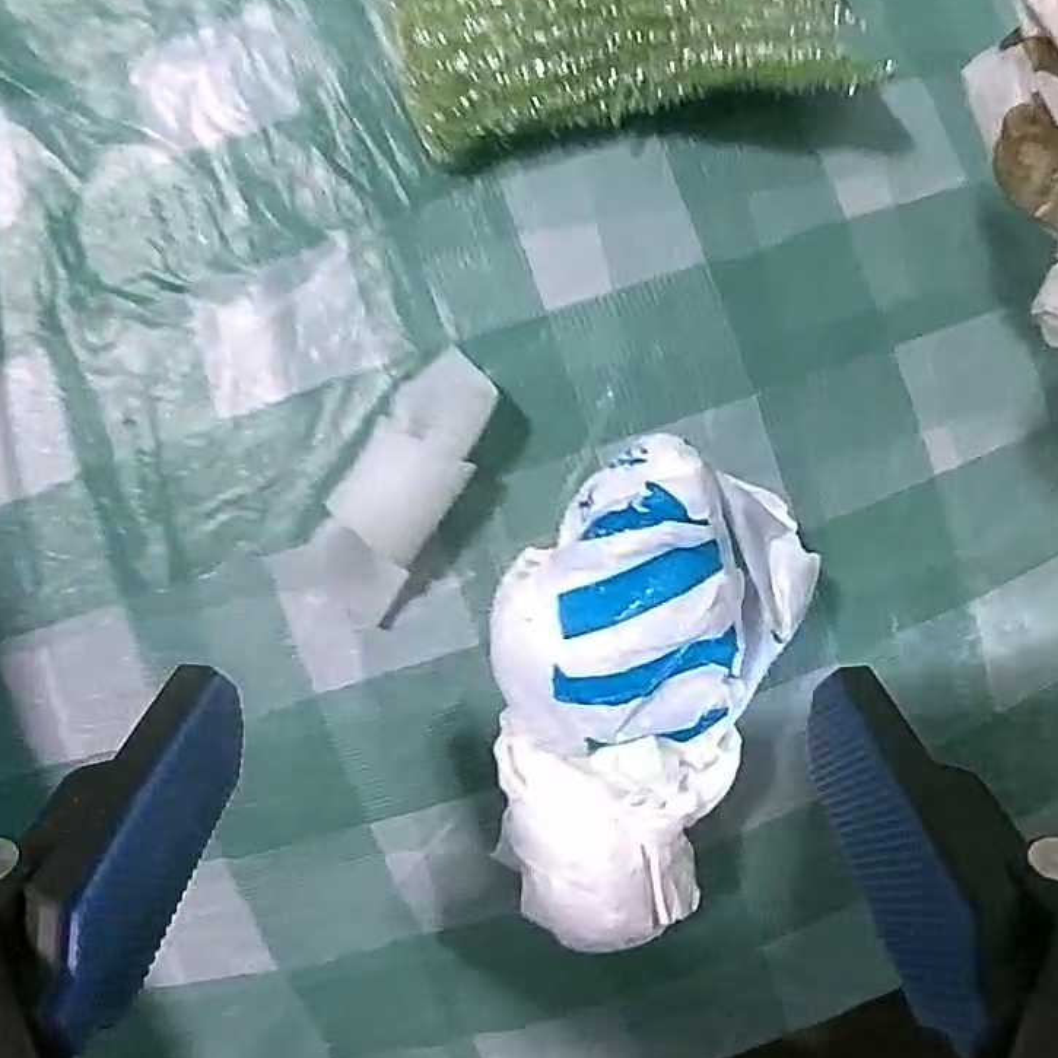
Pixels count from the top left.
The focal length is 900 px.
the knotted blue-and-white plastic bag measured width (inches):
1.7
